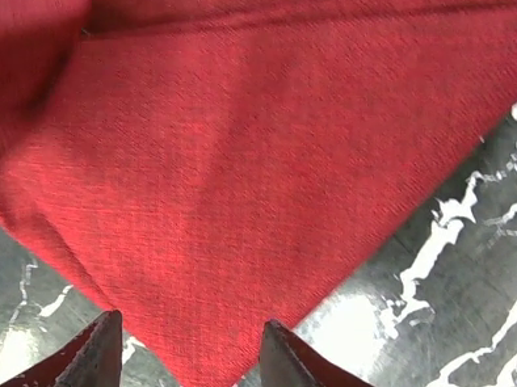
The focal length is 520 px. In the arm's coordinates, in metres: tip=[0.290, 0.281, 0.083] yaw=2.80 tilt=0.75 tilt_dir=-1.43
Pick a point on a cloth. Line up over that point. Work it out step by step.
Cloth: at (202, 126)
Spot straight below the gripper: (247, 281)
Offset right in the picture ~ -0.017 m
Offset up in the picture ~ 0.060 m
Picture right, in the arm's axes = (cos(yaw), sin(yaw)) = (cos(2.80), sin(2.80)) = (-0.942, 0.335)
Picture up, in the arm's axes = (-sin(yaw), cos(yaw)) = (-0.335, -0.942)
Move = offset right * picture right + offset up * picture up = -0.017 * (-0.942, 0.335) + 0.060 * (-0.335, -0.942) = (-0.004, -0.062) m
Target = tip + move = (0.290, 0.281) + (-0.004, -0.062) = (0.286, 0.219) m
Distance to move = sqrt((-0.004)**2 + (-0.062)**2) = 0.062 m
Lined up already (within 0.02 m)? 0.062 >= 0.02, so no
